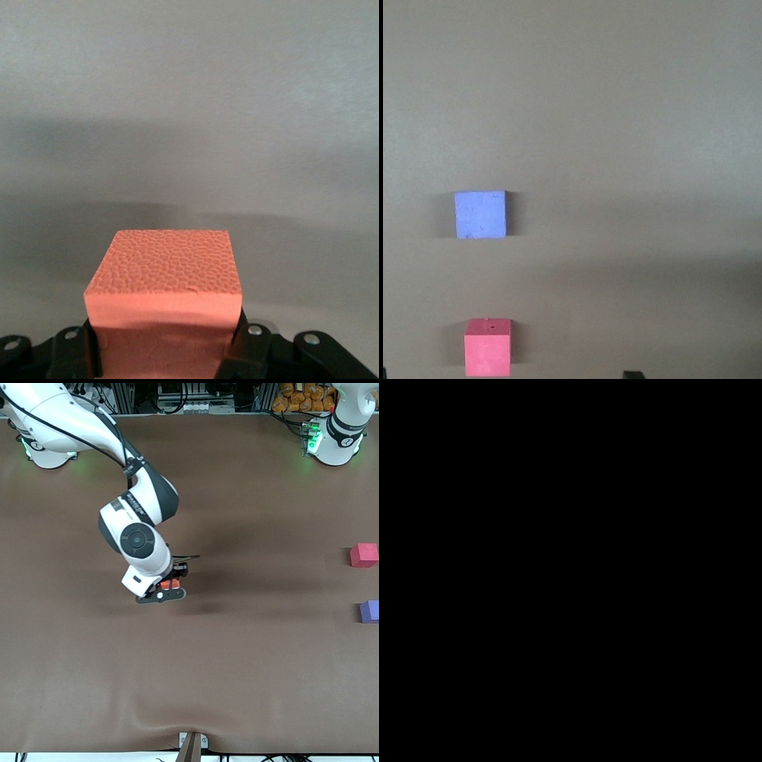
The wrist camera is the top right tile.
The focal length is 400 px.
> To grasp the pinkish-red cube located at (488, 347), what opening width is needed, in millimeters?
roughly 61 millimeters
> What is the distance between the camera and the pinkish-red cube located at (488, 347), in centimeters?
It's roughly 52.6 centimeters from the lens.
